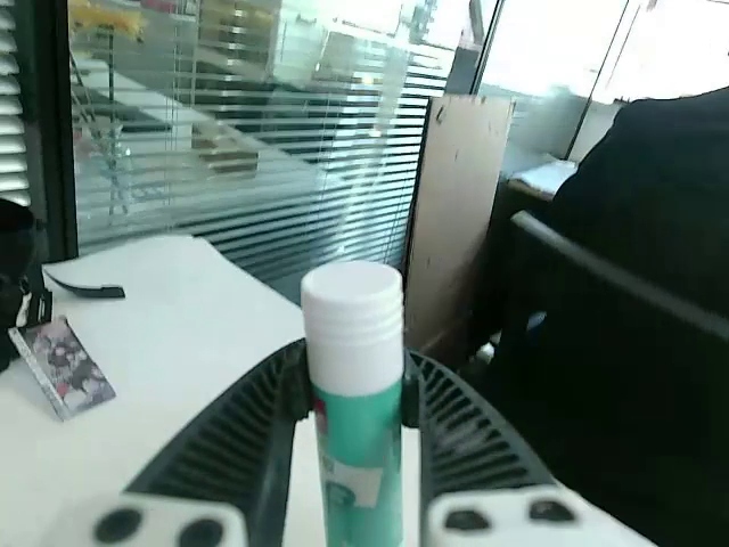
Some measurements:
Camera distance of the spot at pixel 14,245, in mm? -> 456 mm
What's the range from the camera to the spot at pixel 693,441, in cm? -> 62.4 cm
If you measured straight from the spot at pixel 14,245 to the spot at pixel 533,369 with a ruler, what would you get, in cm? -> 63.6 cm
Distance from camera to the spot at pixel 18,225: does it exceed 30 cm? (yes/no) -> yes
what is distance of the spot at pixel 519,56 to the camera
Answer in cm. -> 161.5 cm
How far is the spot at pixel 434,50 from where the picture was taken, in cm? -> 124.1 cm
